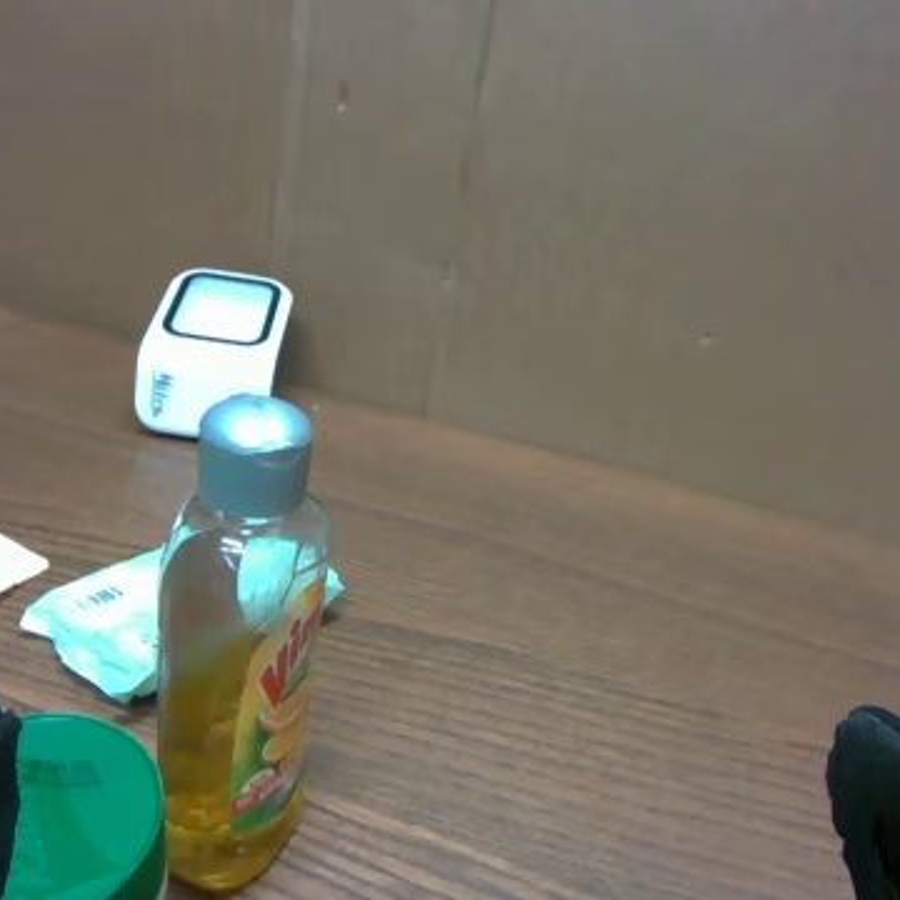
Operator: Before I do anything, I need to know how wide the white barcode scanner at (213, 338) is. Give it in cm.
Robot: Roughly 9.0 centimeters.
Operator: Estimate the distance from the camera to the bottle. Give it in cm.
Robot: Its depth is about 22.4 centimeters.
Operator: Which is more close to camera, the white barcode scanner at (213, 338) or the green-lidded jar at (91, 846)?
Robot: Going with the green-lidded jar.
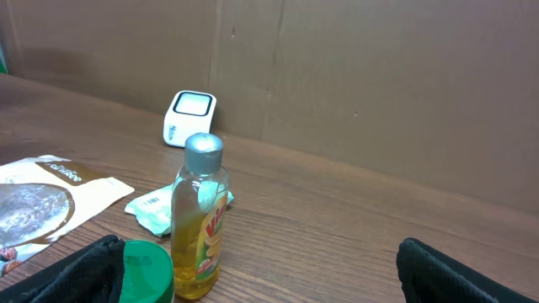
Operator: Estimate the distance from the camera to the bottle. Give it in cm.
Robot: Its depth is about 22.4 centimeters.
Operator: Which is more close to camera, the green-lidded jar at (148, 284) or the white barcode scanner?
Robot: Going with the green-lidded jar.
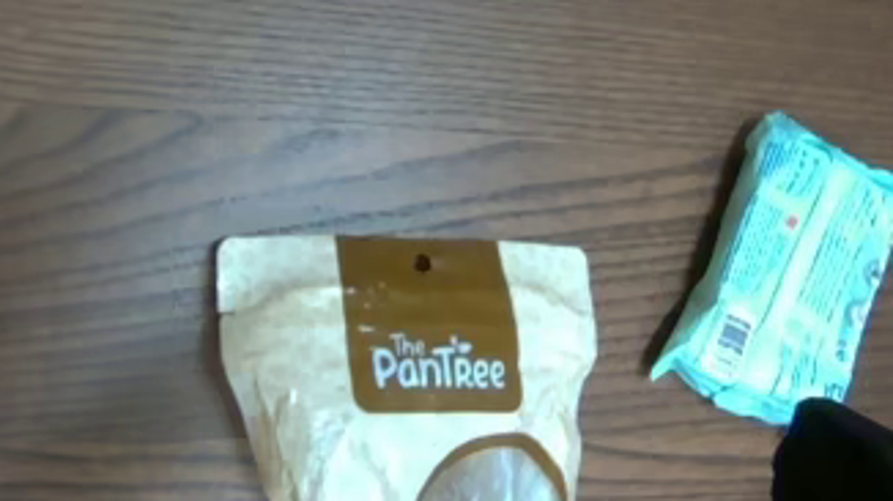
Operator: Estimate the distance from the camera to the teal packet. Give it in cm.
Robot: Its depth is about 35.9 centimeters.
